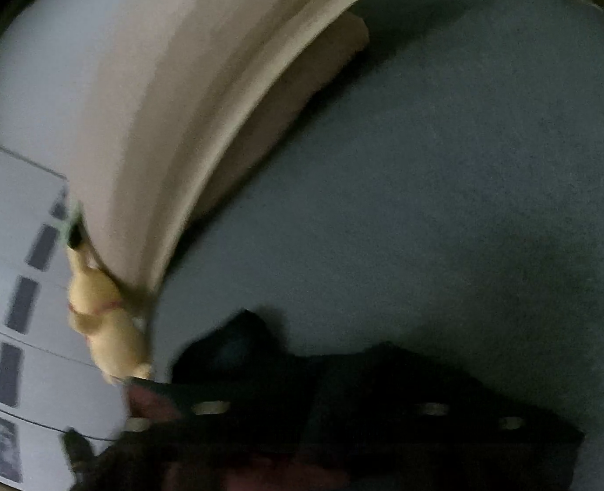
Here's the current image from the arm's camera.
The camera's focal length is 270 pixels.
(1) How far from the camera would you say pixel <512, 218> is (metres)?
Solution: Pixel <512, 218> sits about 0.125 metres away.
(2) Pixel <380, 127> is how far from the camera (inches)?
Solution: Roughly 9.7 inches from the viewpoint.
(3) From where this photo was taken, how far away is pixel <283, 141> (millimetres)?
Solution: It's 403 millimetres away.
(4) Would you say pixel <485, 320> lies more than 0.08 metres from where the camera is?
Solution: Yep.
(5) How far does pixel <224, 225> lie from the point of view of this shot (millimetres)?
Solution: That's 426 millimetres.
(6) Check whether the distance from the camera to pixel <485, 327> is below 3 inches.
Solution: Nope.
